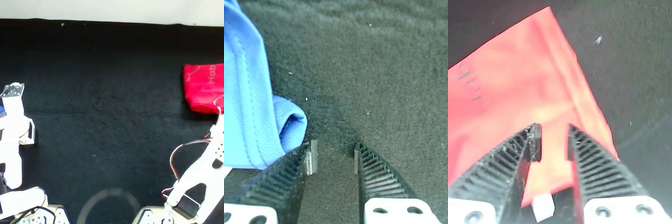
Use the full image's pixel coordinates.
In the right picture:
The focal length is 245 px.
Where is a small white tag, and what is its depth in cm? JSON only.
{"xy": [544, 206], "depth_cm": 20.6}
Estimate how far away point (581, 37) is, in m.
0.251
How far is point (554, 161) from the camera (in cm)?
19.7
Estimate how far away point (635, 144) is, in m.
0.230
